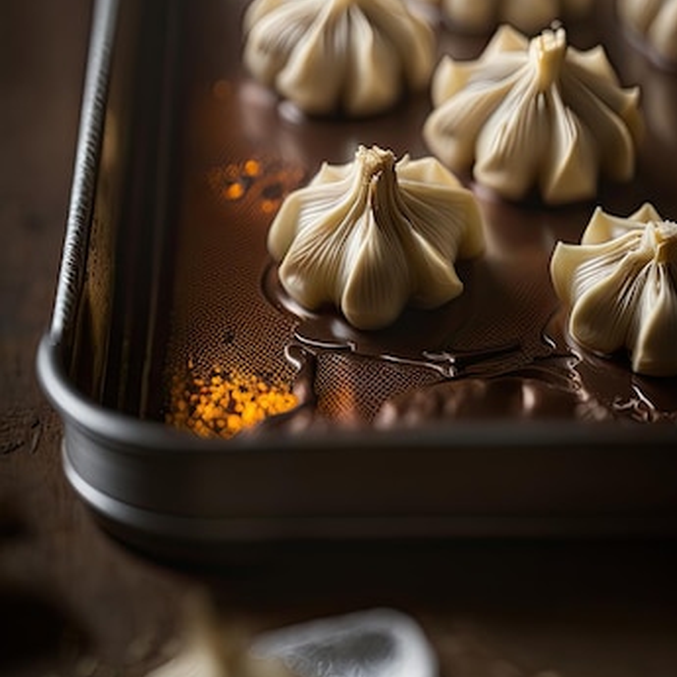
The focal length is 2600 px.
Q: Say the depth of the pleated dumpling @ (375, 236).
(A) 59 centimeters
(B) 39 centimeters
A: A
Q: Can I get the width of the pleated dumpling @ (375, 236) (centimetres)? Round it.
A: 5 centimeters.
